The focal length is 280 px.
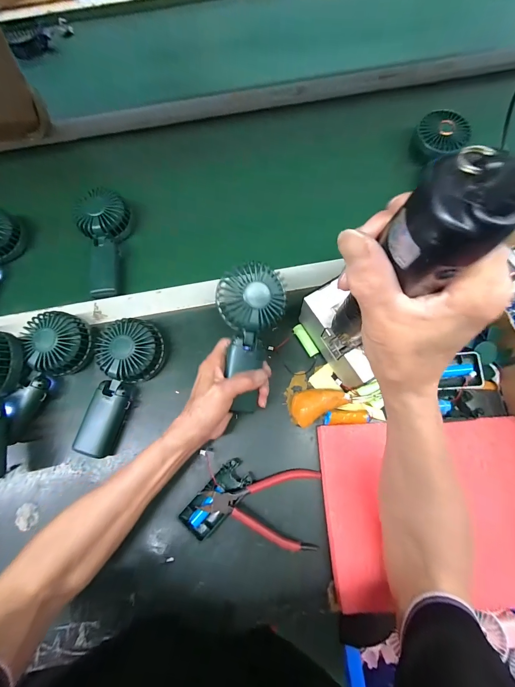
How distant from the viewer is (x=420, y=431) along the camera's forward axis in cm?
21.2

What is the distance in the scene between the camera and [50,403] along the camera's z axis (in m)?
0.400

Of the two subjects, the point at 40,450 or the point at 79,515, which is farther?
the point at 40,450

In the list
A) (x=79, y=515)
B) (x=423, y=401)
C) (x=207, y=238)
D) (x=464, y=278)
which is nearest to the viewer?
(x=464, y=278)

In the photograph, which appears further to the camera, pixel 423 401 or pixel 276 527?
pixel 276 527

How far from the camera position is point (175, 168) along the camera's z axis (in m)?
0.662

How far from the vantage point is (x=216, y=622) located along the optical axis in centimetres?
32.4

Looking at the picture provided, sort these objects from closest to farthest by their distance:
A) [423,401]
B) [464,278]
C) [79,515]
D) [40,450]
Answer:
[464,278] < [423,401] < [79,515] < [40,450]

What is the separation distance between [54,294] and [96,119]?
0.360 m

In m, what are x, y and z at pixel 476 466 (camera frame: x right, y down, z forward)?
(0.275, 0.155, 0.358)

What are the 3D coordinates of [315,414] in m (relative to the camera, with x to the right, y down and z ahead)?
(0.075, 0.091, 0.365)

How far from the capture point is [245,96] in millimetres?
638

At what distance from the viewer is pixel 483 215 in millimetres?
96

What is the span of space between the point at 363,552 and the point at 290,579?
0.092 m

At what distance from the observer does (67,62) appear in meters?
0.662

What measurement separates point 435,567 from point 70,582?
358 mm

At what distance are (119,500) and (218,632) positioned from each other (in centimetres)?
19.0

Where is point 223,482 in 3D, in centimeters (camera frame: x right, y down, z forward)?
(-4.3, 17.6, 36.1)

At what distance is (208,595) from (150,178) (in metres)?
0.746

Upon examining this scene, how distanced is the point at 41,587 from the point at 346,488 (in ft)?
1.087

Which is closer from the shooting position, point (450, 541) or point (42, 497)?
point (450, 541)

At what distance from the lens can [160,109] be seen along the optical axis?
600 mm

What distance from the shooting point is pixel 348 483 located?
349 mm
